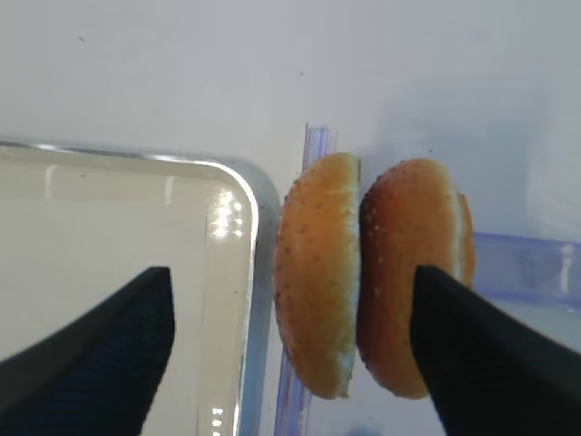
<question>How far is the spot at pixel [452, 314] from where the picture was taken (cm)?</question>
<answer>9.5</answer>
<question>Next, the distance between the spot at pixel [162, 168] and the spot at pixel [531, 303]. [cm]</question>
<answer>20.8</answer>
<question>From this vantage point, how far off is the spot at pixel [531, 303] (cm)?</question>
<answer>23.1</answer>
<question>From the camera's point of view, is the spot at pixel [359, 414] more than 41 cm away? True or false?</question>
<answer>False</answer>
